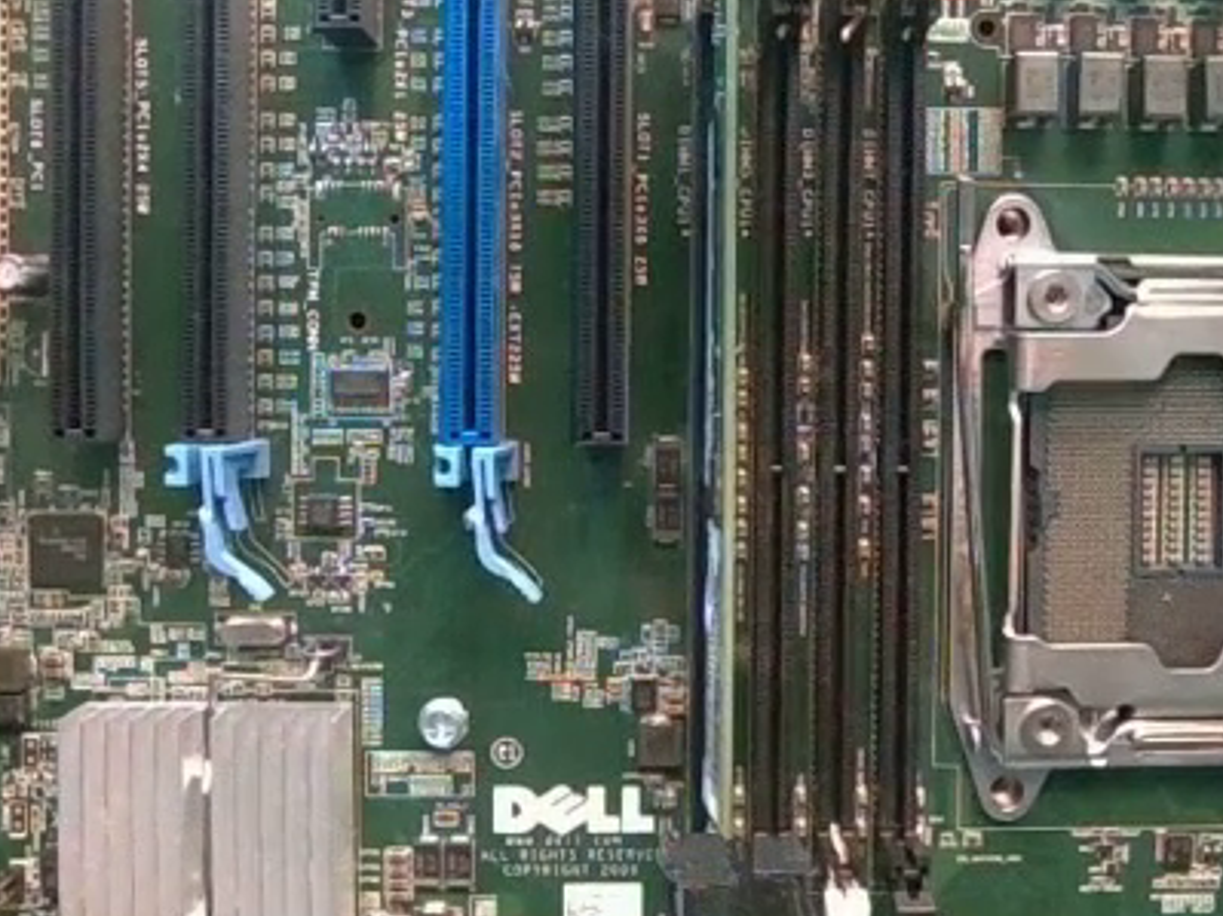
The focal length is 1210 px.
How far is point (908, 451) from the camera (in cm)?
19.6
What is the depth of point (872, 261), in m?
0.197
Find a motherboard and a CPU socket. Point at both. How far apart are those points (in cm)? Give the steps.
Motherboard: pixel (577, 307), depth ~ 19.3 cm
CPU socket: pixel (1184, 528), depth ~ 20.0 cm
Offset across the image ~ 10.6 cm
Depth offset = 20.0 - 19.3 = 0.7 cm
Distance = sqrt(offset across the image**2 + depth offset**2) = sqrt(10.6**2 + 0.7**2) = 10.6 cm
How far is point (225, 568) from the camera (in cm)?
18.1
